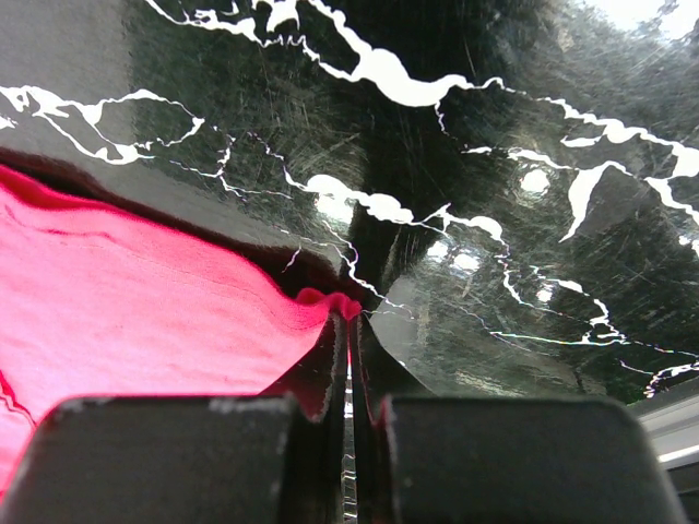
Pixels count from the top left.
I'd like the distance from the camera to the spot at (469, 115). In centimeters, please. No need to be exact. 9 centimeters, roughly.
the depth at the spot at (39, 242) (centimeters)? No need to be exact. Depth: 15 centimeters.
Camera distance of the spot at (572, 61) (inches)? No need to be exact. Estimated at 3 inches.
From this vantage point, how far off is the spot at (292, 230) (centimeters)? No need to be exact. Roughly 13 centimeters from the viewpoint.
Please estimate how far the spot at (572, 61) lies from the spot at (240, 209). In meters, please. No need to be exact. Roughly 0.09 meters.
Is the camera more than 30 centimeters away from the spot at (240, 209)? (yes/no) no
